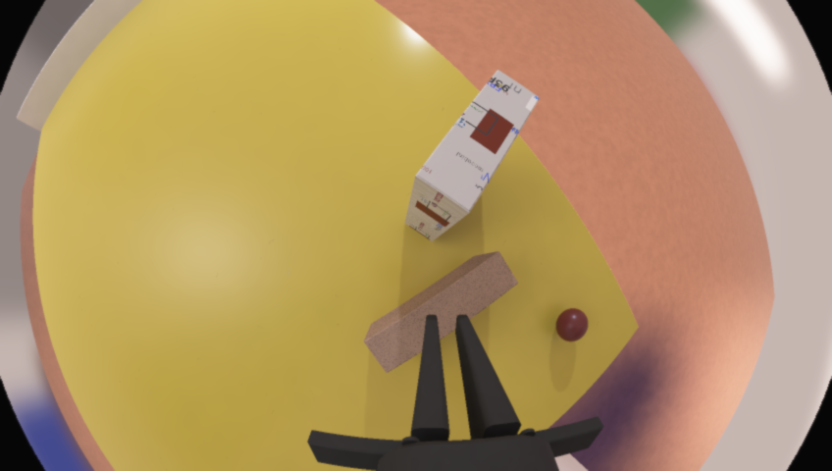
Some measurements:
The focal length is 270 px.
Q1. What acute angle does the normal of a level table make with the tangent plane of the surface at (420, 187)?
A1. About 0°

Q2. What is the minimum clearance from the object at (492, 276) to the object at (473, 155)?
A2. About 32 mm

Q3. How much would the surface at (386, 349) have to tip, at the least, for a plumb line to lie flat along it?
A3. About 90°

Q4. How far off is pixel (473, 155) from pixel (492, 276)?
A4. About 92 mm

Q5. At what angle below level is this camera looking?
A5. About 81°

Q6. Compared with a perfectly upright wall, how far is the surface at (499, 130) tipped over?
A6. About 90°

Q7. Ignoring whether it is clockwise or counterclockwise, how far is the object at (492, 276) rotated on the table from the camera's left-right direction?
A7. About 33°

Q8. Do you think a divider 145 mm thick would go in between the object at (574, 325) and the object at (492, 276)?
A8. Nope

